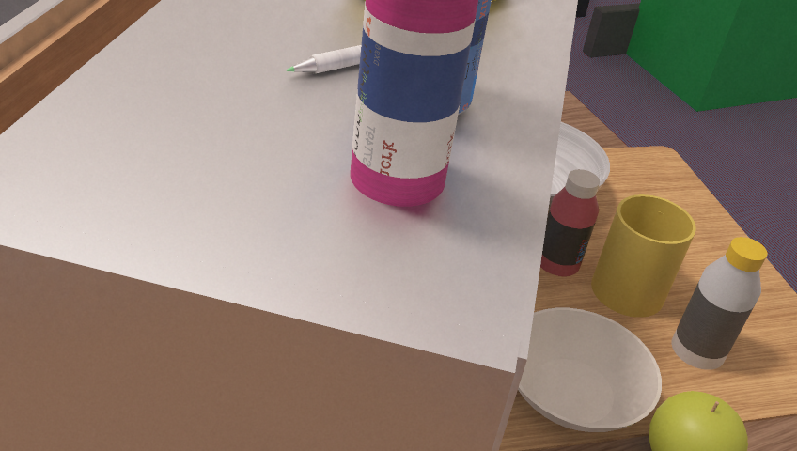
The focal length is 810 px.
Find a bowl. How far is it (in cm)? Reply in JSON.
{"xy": [588, 371], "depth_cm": 71.5}
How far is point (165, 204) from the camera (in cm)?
33.1
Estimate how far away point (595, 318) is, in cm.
72.3
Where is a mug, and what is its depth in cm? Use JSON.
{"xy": [640, 259], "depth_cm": 74.1}
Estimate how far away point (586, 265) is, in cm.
83.5
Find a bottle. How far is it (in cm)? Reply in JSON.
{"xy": [570, 224], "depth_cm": 77.6}
